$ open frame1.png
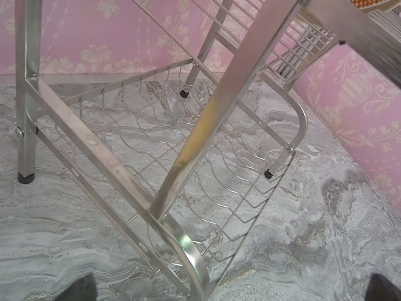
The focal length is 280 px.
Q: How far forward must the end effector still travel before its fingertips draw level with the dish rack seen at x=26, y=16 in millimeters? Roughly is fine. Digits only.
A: 153
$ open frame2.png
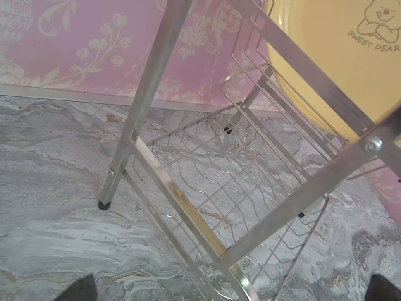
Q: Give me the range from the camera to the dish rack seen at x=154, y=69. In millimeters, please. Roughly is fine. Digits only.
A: 245
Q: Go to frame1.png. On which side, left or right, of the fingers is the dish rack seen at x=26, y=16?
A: left
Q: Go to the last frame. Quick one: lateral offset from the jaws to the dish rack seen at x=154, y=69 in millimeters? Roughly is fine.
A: 64 to the left
